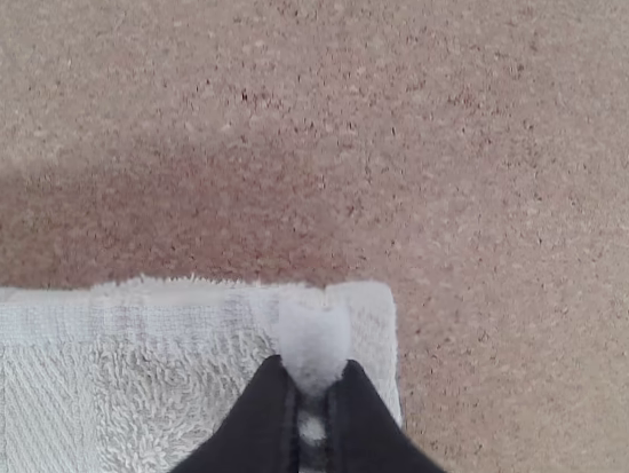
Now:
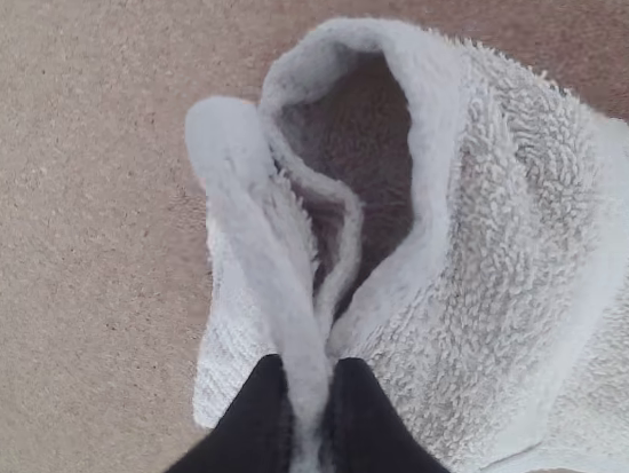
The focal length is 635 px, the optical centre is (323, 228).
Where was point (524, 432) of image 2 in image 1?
out of view
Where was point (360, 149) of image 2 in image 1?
out of view
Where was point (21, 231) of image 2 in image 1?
out of view
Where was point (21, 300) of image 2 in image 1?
out of view
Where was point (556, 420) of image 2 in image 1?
out of view
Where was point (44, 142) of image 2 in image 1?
out of view
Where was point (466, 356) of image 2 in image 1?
out of view
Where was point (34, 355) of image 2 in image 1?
out of view
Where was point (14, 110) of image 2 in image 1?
out of view
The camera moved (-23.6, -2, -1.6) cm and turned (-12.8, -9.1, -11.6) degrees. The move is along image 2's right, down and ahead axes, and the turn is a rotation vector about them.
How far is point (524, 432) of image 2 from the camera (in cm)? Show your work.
In image 1: out of view, so can't triangulate
Depth by eye ≈ 16.7 cm
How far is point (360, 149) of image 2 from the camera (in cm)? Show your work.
In image 1: out of view, so can't triangulate
Depth by eye ≈ 16.2 cm
